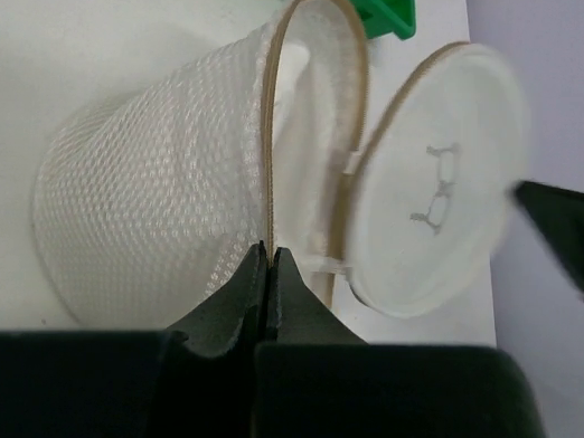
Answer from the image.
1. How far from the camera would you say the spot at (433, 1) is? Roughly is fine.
Approx. 67 cm
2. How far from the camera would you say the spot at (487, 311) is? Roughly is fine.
Approx. 71 cm
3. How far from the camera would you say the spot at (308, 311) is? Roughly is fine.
Approx. 9 cm
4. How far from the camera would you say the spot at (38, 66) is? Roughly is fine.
Approx. 23 cm
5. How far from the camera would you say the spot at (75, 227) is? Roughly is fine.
Approx. 20 cm
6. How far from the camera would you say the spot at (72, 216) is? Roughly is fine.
Approx. 20 cm
